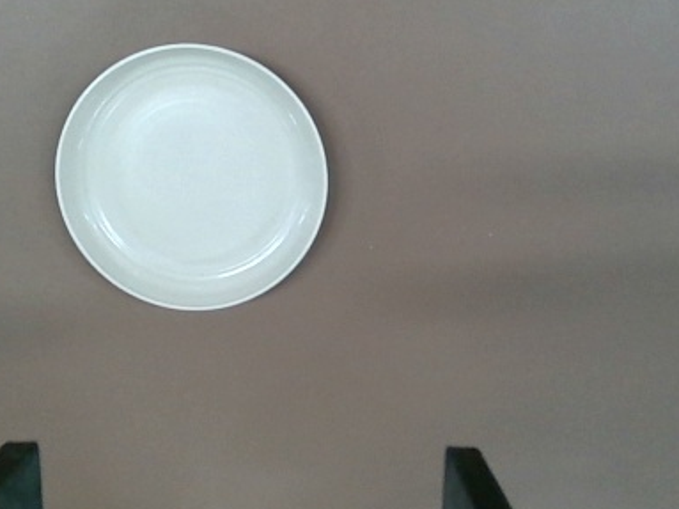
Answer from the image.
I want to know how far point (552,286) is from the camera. around 56 cm
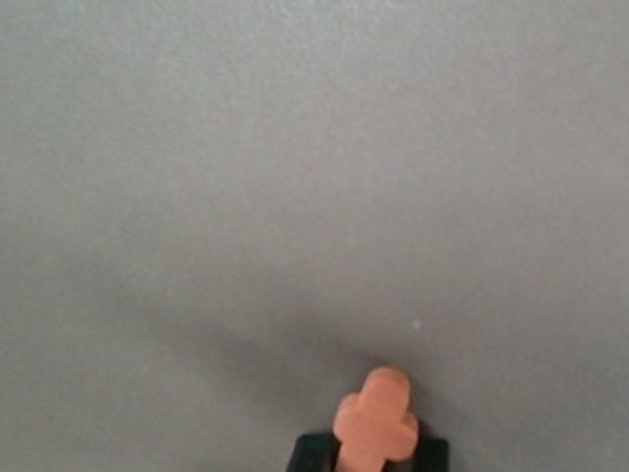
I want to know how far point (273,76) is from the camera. around 15 cm
